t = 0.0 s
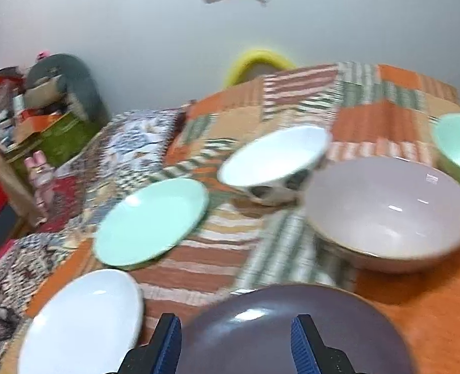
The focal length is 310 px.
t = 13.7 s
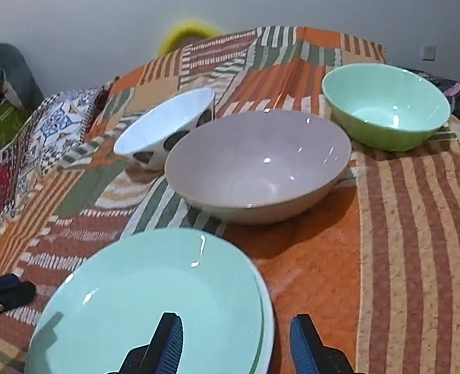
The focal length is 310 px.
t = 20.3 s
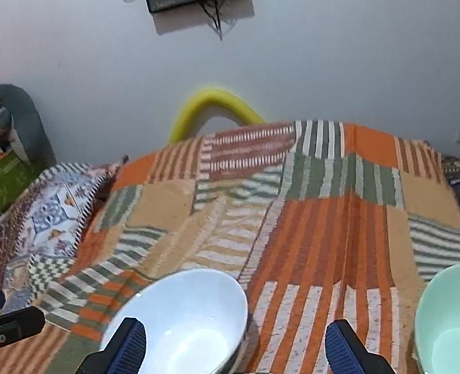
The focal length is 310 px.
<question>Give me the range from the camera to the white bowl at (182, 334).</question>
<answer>280 millimetres</answer>
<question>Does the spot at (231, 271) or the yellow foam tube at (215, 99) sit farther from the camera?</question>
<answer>the yellow foam tube at (215, 99)</answer>
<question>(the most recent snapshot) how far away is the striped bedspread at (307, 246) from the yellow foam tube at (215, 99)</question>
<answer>1084 millimetres</answer>
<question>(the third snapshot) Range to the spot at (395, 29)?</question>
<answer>1092 millimetres</answer>
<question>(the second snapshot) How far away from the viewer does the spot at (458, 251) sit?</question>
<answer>179 millimetres</answer>
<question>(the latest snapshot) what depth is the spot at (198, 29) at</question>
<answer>1195 millimetres</answer>
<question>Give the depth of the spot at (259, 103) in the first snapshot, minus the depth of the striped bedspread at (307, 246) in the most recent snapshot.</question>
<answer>406 millimetres</answer>
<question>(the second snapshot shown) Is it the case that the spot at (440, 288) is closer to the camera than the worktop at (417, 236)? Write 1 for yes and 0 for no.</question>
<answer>1</answer>
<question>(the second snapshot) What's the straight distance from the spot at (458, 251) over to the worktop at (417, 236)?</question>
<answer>36 millimetres</answer>
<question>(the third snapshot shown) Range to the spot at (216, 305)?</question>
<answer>279 millimetres</answer>
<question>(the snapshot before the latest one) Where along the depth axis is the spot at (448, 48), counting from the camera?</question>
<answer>1313 millimetres</answer>
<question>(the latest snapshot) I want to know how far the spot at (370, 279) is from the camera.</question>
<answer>284 millimetres</answer>
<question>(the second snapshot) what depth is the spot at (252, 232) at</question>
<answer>244 millimetres</answer>
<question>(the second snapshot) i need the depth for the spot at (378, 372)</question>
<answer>140 millimetres</answer>
